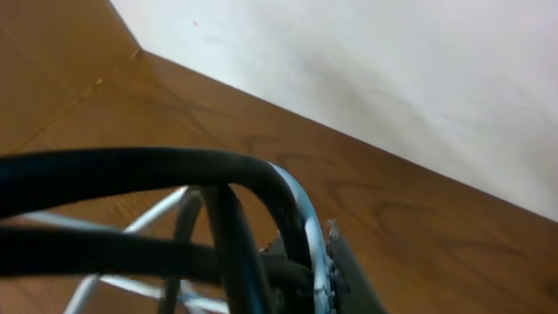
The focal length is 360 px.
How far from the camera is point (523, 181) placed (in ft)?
1.53

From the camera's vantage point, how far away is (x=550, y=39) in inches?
12.03

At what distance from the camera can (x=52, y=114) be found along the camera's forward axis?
3.092 feet

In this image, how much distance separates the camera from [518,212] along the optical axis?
19.88 inches

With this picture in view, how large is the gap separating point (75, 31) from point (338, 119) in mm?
698

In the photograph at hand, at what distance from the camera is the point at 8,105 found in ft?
2.84

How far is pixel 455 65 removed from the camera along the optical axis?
0.40m

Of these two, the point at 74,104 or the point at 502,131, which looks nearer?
the point at 502,131

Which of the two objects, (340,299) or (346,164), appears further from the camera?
(346,164)

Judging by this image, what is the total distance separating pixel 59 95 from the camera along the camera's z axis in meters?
0.93

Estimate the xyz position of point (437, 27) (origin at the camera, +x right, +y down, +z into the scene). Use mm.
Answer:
(173, -142, 373)

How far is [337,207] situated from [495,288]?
0.25 meters

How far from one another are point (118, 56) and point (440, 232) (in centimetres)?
91.5

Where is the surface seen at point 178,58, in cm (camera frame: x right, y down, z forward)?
(-25.2, -25.1, 91.5)

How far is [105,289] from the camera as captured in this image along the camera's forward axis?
2.038 ft

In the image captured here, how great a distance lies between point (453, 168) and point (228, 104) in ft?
1.60

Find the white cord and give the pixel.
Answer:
[309, 226]

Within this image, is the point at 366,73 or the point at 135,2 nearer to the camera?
the point at 366,73
